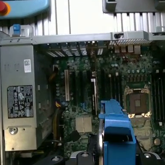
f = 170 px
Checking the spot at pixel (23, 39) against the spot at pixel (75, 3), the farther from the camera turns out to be the spot at pixel (75, 3).
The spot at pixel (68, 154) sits 49.4 cm from the camera.
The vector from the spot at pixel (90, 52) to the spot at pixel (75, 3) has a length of 18.2 cm.
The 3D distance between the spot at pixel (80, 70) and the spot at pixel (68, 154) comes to 24.1 cm.
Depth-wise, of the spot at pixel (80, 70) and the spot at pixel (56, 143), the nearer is the spot at pixel (56, 143).
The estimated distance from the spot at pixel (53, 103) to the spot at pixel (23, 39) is 20.3 cm.
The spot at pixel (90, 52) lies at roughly 43.3 cm from the camera.
